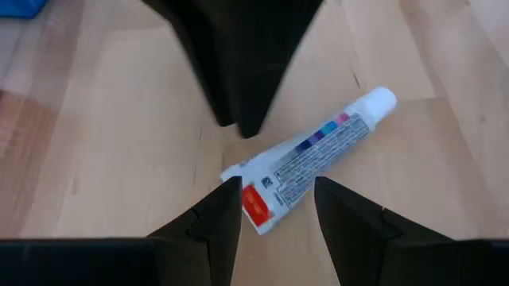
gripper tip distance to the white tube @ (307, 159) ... 33 mm
